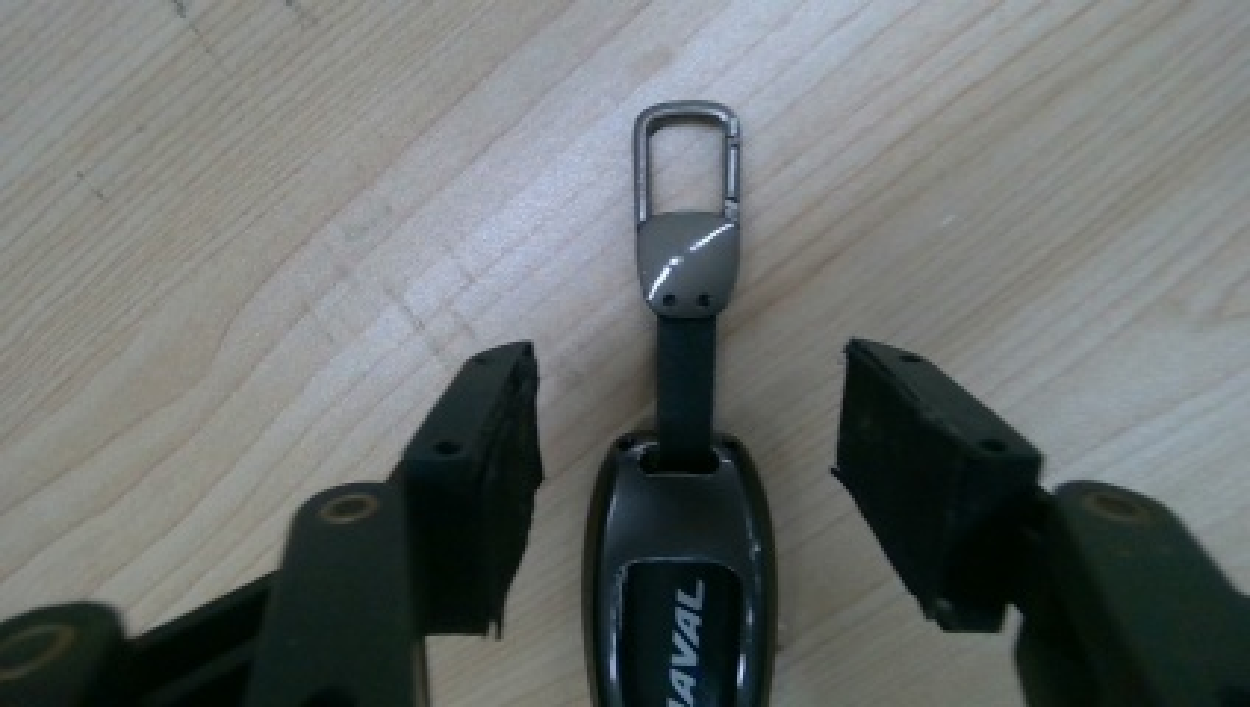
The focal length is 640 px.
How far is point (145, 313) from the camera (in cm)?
14.6
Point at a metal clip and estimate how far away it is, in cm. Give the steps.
Position in the image: (688, 240)
Edge pixels: (686, 101), (686, 316)
Size in pixels = 316 - 101 = 215 px
Actual size ~ 4.3 cm
Depth = focal length * actual size / size in pixels = 640 * 4.3 / 215 = 12.8 cm
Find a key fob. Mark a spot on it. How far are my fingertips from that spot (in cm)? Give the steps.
Where the fingertips would meet: at (680, 396), depth ~ 11.4 cm
Key fob: at (679, 581), depth ~ 13.1 cm
Ahead = object depth - fingertip depth = 13.1 - 11.4 = 1.7 cm
Right of the fingertips ~ 0.2 cm
Down from the fingertips ~ 3.9 cm
Distance = sqrt(ahead**2 + right**2 + down**2) = sqrt(1.7**2 + 0.2**2 + 3.9**2) = 4.3 cm
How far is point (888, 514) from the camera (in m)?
0.088
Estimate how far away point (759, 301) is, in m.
0.136
